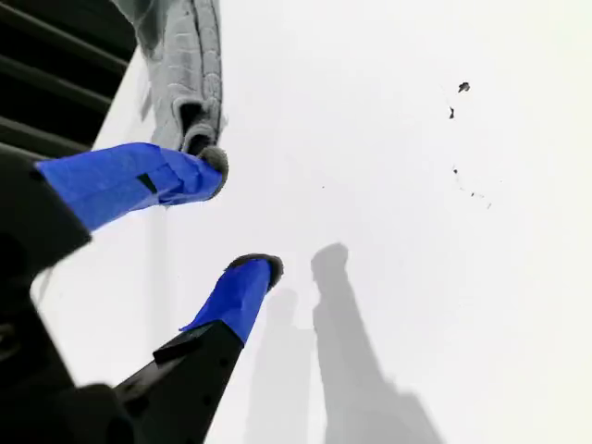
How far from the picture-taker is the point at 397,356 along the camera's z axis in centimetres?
12.6

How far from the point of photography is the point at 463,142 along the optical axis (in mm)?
127

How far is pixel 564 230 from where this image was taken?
98 mm

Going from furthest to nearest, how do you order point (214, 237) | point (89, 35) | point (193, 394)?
point (89, 35) → point (214, 237) → point (193, 394)

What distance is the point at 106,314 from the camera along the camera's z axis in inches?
15.48

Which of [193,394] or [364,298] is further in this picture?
[364,298]

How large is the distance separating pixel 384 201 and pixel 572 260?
0.207ft

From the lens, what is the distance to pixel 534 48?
0.12 m

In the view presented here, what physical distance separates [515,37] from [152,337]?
10.66 inches

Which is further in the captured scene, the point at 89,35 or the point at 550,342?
the point at 89,35

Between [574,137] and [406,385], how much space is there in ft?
0.26

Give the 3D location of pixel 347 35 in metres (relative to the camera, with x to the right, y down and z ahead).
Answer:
(0.023, -0.087, 0.198)

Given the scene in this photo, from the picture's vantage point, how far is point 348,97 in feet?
0.60

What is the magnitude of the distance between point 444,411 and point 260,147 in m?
0.17

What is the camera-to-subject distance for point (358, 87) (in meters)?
0.18

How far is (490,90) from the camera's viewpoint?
0.12 metres

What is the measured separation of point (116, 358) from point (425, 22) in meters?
0.33

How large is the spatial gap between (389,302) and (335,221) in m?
0.04

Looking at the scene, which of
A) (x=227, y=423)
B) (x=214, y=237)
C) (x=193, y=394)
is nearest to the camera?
(x=193, y=394)

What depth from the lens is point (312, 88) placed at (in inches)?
8.27

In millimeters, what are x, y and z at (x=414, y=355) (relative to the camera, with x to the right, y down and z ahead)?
(33, 39, 121)

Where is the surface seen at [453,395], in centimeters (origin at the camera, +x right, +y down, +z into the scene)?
(4.0, 4.5, 10.9)

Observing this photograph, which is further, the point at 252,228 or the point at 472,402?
the point at 252,228
